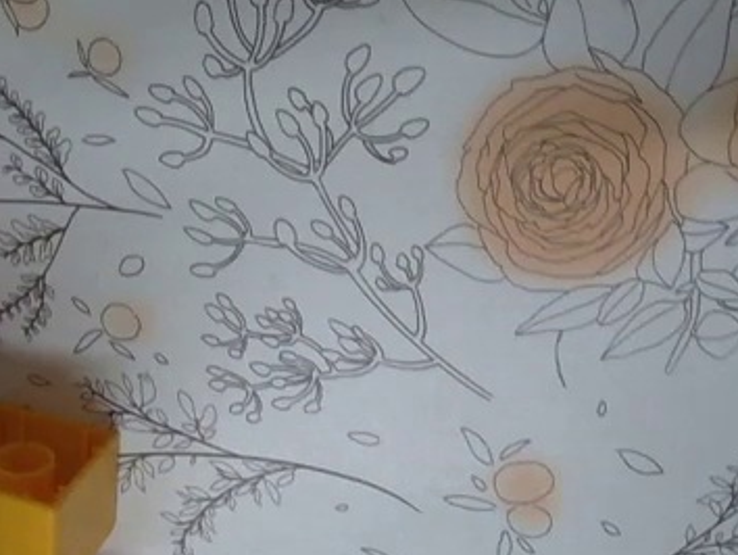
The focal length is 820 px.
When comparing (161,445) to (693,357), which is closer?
(693,357)

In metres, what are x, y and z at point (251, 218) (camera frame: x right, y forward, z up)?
(-0.024, 0.164, 0.012)

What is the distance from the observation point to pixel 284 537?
0.619 feet

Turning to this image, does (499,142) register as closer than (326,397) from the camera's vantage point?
Yes

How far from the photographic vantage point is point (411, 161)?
0.155m

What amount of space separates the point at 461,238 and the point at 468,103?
0.99 inches

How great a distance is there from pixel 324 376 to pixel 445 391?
0.084ft

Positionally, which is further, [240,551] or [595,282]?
[240,551]

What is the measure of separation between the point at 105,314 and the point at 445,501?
0.086m

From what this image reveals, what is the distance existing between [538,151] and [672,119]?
0.90 inches

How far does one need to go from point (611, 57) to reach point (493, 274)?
0.142ft

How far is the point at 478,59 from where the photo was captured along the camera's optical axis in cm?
14.7

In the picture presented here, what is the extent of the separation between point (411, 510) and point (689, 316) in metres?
0.072

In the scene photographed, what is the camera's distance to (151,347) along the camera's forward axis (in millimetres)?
177

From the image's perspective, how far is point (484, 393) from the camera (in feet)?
0.552

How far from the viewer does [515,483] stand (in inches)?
6.85

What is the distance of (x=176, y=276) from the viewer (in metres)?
0.170

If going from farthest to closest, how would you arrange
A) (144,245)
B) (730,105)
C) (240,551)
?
(240,551) → (144,245) → (730,105)

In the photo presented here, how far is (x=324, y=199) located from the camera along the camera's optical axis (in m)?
0.160

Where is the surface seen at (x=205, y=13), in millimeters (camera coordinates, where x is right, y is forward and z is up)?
(-30, 152, 48)

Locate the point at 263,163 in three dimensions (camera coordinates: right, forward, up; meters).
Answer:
(-0.020, 0.160, 0.022)

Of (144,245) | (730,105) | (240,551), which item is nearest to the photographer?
(730,105)

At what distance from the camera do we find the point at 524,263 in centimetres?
15.8
